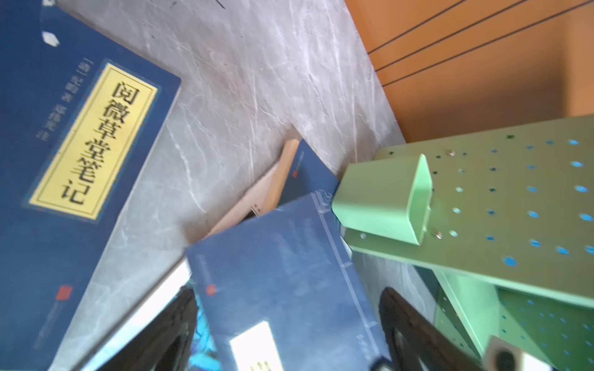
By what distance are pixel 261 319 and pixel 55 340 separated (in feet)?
0.41

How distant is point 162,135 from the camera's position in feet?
0.57

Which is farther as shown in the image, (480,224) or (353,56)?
(353,56)

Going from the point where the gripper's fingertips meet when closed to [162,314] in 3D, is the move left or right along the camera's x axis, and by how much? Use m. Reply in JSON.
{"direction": "left", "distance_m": 0.046}

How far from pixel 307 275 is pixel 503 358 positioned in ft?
0.59

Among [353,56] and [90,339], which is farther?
[353,56]

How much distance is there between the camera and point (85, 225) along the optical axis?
0.13 meters

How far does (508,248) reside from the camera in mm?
200

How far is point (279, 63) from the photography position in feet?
0.84

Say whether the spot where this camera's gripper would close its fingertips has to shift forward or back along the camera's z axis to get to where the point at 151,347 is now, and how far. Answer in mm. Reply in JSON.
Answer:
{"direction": "back", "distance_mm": 31}

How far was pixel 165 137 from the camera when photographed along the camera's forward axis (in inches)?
6.82

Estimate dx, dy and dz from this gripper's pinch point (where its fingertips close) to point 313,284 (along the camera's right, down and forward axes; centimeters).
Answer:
(2.2, 3.3, 8.8)

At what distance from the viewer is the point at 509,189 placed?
9.03 inches

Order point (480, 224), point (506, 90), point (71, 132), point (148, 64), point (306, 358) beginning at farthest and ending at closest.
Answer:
point (506, 90) → point (480, 224) → point (306, 358) → point (148, 64) → point (71, 132)

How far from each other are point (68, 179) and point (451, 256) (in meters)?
0.33

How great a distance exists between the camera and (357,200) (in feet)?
0.86

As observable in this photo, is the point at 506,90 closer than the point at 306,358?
No

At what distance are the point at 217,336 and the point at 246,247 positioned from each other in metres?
0.07

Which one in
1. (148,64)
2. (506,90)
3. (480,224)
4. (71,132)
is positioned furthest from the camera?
(506,90)

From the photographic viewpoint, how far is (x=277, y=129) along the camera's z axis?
25.1cm

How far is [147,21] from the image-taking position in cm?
16.9

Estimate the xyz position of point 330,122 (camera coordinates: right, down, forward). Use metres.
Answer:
(0.063, -0.085, 0.318)

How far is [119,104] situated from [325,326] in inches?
8.77

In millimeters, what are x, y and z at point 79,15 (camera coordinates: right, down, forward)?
(-145, -108, 143)

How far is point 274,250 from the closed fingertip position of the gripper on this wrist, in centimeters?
8.7

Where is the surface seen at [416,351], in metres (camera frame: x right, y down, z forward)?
(0.044, 0.054, 0.071)

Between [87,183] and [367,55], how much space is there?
449 millimetres
